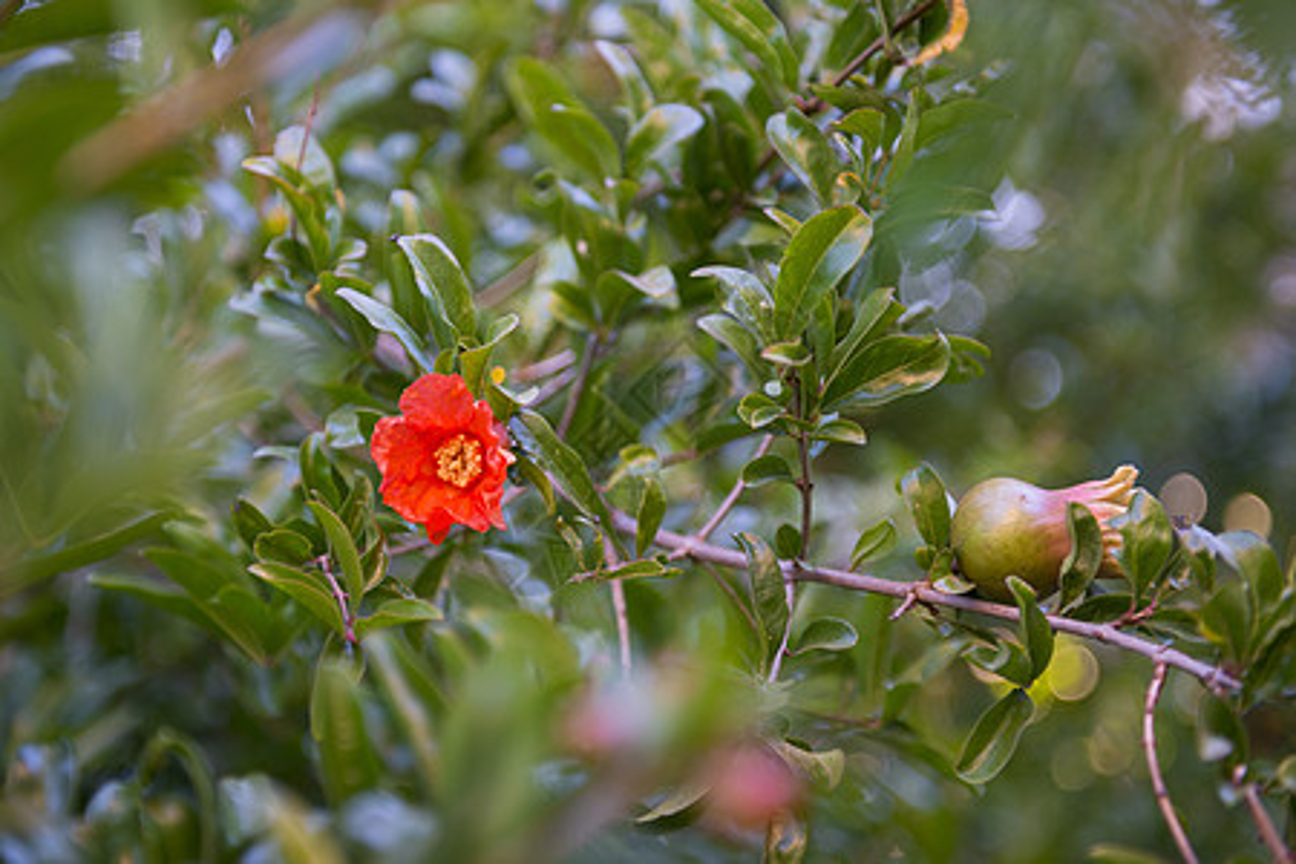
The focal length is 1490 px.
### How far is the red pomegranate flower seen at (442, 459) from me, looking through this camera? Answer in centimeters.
50.4 cm.

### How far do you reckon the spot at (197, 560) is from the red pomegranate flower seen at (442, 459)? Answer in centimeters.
10.8 cm.

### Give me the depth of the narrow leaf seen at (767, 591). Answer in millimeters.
482 mm.

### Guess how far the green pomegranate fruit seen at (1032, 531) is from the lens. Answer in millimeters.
483 mm.

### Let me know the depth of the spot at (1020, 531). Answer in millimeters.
483 mm.

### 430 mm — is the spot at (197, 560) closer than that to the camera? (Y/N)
N.

